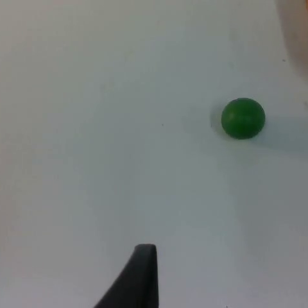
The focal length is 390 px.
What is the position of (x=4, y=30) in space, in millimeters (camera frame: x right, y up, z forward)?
(-163, 134, 442)

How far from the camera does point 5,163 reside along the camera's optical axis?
38.8cm

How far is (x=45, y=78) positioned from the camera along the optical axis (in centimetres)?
42.6

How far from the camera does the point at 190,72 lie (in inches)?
17.65

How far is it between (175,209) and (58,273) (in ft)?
0.40

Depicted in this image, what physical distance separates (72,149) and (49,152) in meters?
0.02

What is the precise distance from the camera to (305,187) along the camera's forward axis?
412 millimetres

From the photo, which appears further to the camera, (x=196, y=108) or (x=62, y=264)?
(x=196, y=108)

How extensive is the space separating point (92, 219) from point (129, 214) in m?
0.04

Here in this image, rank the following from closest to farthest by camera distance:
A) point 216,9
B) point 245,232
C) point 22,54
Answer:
point 245,232 → point 22,54 → point 216,9

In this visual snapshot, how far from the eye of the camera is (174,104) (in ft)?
1.42

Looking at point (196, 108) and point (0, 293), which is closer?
point (0, 293)

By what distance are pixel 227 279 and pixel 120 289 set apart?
30.4cm

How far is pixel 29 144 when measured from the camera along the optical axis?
1.303ft

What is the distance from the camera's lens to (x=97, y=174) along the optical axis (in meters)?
0.39

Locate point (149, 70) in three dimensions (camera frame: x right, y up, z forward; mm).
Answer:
(-5, 94, 443)

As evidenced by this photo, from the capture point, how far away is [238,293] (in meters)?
0.37
